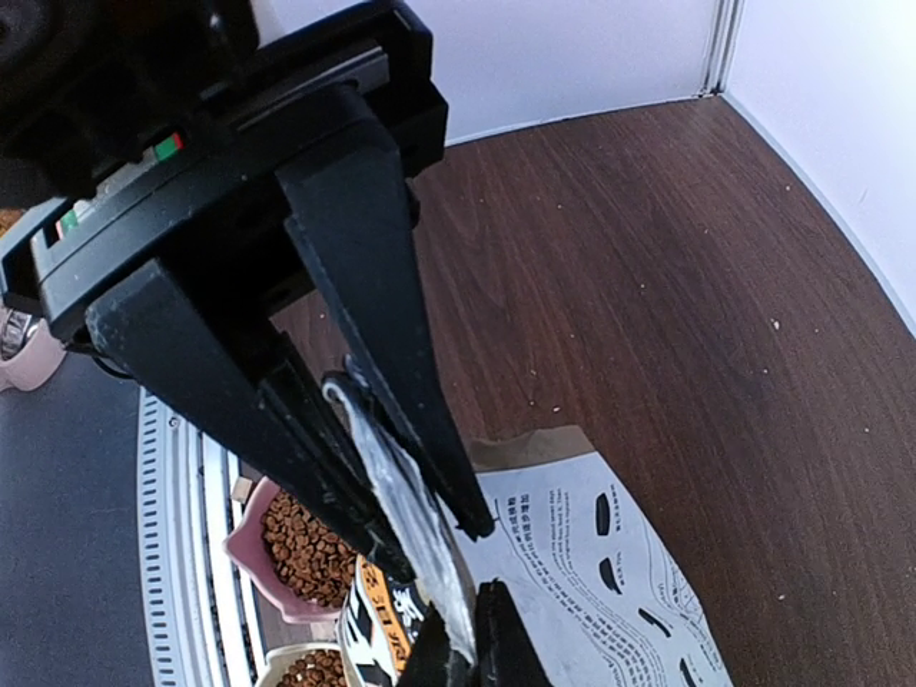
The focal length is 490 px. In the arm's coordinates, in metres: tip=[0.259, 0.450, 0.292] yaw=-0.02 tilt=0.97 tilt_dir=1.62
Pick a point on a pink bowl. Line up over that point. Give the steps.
Pink bowl: at (246, 547)
Spot straight below the gripper: (510, 607)
Error right in the image: about -0.190 m
Error up in the image: about 0.034 m
Image right, in the arm's axes = (cos(yaw), sin(yaw)) = (cos(-0.02), sin(-0.02)) = (1.000, -0.020)
Image up, in the arm's axes = (-sin(yaw), cos(yaw)) = (0.020, 1.000)
Move = error right * image right + error up * image up = -0.190 * (1.000, -0.020) + 0.034 * (0.020, 1.000) = (-0.189, 0.038) m
Goal = tip + move = (0.259, 0.450) + (-0.189, 0.038) = (0.070, 0.488) m
Length of the move = sqrt((-0.189)^2 + 0.038^2) = 0.193 m
Lined up before the move (within 0.02 m)? 0.193 >= 0.02, so no
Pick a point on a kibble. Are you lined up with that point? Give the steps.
Kibble: at (312, 561)
Spot straight below the gripper: (510, 607)
Error right in the image: about -0.139 m
Error up in the image: about 0.028 m
Image right, in the arm's axes = (cos(yaw), sin(yaw)) = (cos(-0.02), sin(-0.02)) = (1.000, -0.020)
Image up, in the arm's axes = (-sin(yaw), cos(yaw)) = (0.020, 1.000)
Move = error right * image right + error up * image up = -0.139 * (1.000, -0.020) + 0.028 * (0.020, 1.000) = (-0.138, 0.031) m
Goal = tip + move = (0.259, 0.450) + (-0.138, 0.031) = (0.121, 0.481) m
Length of the move = sqrt((-0.138)^2 + 0.031^2) = 0.141 m
Lined up (within 0.02 m)? 0.141 >= 0.02, so no
